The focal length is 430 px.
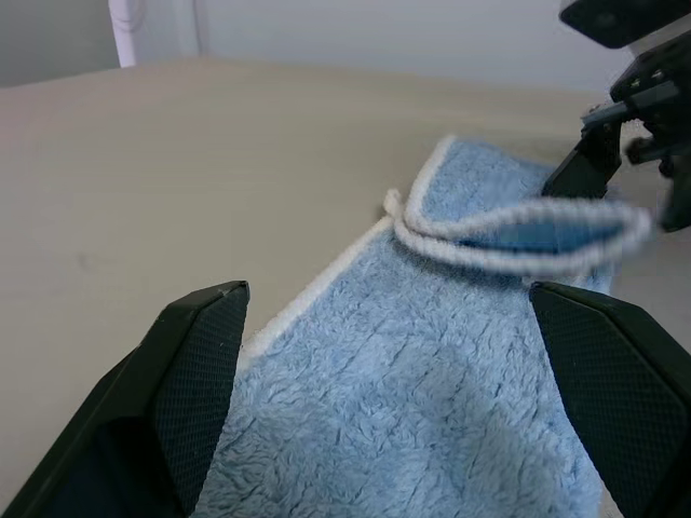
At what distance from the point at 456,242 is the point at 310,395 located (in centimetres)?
10.0

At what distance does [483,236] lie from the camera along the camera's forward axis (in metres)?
0.18

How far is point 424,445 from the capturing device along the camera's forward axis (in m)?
0.11

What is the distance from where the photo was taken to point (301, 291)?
0.17 metres

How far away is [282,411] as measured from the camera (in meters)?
0.12

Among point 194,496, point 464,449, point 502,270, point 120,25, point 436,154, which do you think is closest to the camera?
point 194,496

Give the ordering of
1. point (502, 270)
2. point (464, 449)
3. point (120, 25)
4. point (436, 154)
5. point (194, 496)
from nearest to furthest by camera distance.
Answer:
point (194, 496)
point (464, 449)
point (502, 270)
point (436, 154)
point (120, 25)

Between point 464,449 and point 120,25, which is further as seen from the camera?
point 120,25

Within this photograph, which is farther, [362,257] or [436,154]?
[436,154]

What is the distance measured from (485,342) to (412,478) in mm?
55

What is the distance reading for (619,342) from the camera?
0.230 ft

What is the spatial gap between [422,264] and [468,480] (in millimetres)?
95

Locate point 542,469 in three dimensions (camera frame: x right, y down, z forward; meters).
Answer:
(0.051, 0.054, 0.107)

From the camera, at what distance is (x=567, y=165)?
0.23 m

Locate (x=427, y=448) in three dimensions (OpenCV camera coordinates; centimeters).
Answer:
(2.2, 5.0, 11.3)

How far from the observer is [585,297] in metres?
0.08

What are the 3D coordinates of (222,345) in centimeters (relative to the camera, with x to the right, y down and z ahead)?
(-2.4, 1.7, 8.5)

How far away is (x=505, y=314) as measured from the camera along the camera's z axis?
0.510ft

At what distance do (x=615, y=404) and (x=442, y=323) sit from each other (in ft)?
0.26

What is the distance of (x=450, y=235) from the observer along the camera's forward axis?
0.609 feet

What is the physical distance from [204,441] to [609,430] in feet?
0.23

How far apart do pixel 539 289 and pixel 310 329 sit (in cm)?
7.6

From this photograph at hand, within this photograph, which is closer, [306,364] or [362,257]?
[306,364]
